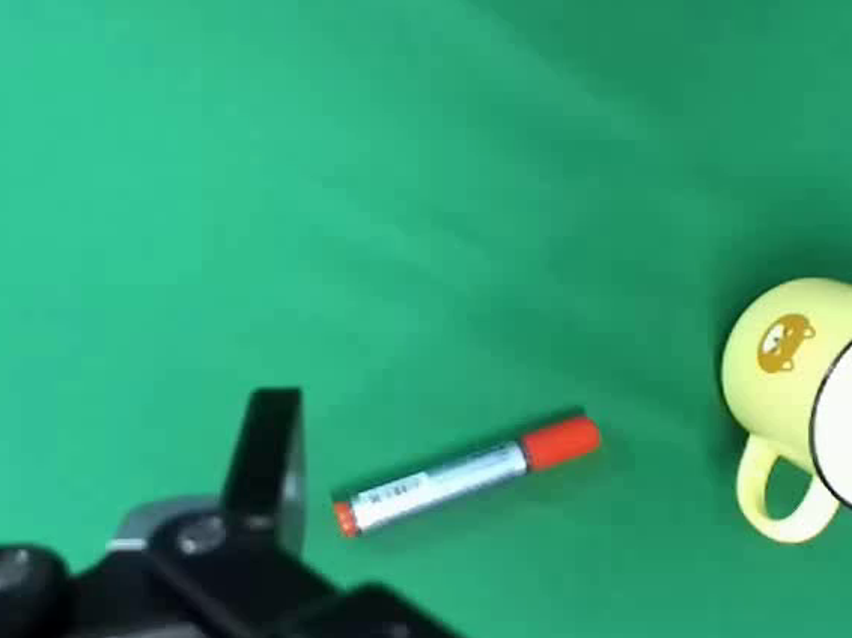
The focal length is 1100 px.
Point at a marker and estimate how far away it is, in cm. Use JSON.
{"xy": [565, 441], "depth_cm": 51.2}
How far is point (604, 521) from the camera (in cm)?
54.6
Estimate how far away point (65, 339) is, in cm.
45.4
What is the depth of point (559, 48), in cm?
47.7
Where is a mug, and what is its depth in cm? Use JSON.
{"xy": [833, 351], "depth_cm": 46.6}
